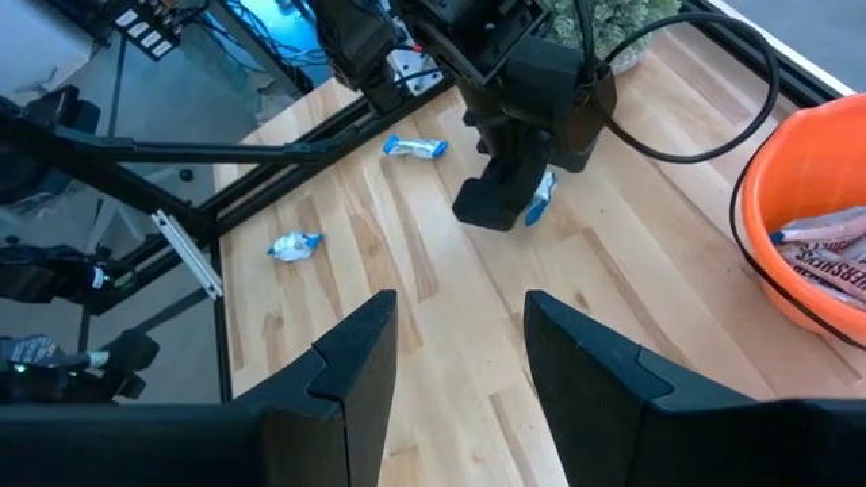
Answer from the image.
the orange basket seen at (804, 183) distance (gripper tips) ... 14 in
